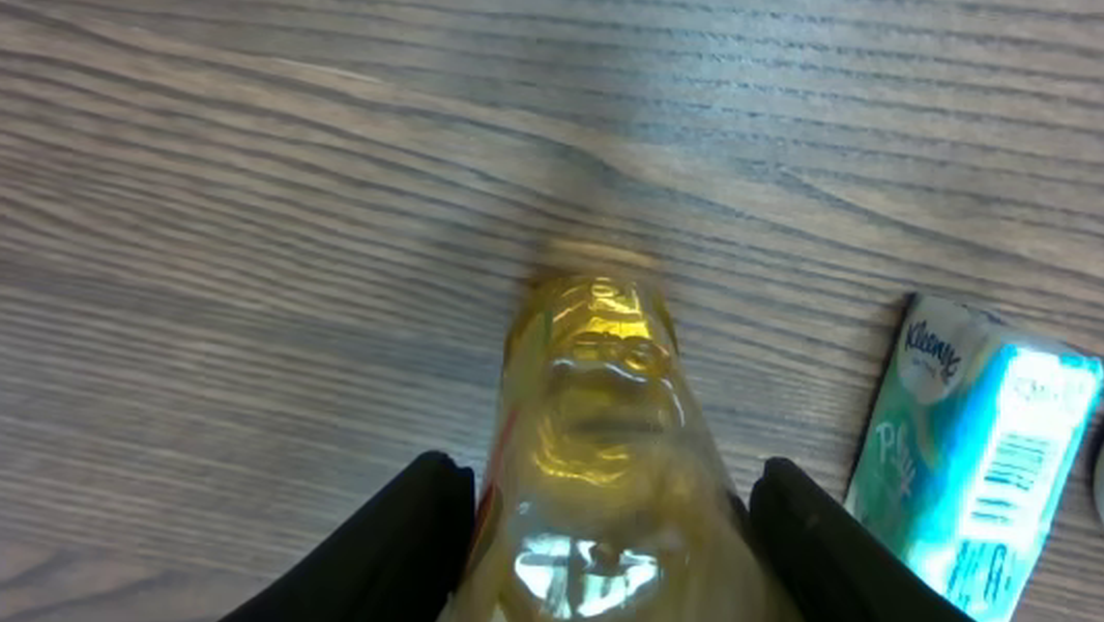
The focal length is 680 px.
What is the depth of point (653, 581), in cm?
7.6
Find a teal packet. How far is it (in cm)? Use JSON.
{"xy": [986, 390], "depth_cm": 15.3}
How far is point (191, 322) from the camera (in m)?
0.20
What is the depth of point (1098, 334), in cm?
20.4
